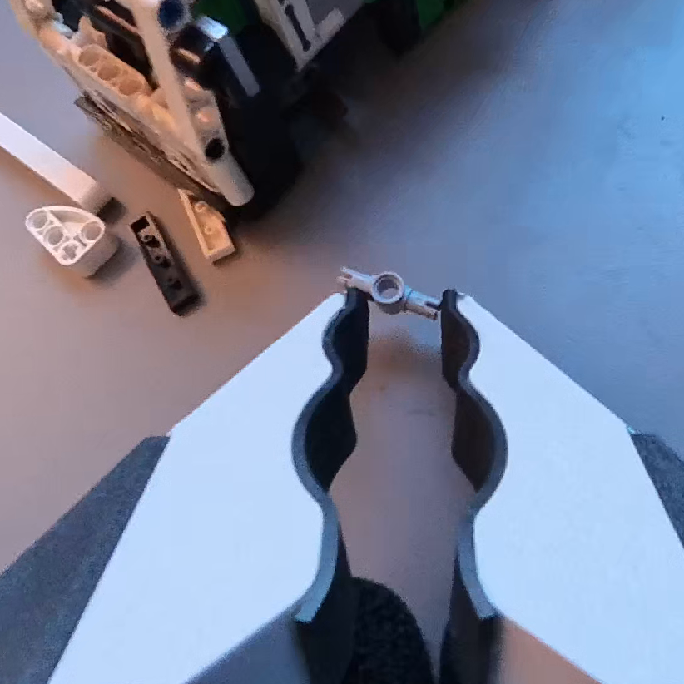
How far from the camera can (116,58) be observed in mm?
163

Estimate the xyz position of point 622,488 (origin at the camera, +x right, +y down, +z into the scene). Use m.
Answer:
(0.037, 0.019, 0.083)

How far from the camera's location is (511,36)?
0.185 m

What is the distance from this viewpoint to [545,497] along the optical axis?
8.2cm

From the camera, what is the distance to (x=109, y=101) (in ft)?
0.571

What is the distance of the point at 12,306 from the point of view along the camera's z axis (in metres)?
0.198

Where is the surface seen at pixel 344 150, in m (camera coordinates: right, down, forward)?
(0.002, -0.052, 0.187)

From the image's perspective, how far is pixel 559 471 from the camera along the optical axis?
0.284 feet

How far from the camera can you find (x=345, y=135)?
0.188 meters

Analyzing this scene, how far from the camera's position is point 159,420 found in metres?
0.173

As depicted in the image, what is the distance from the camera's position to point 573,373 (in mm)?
148
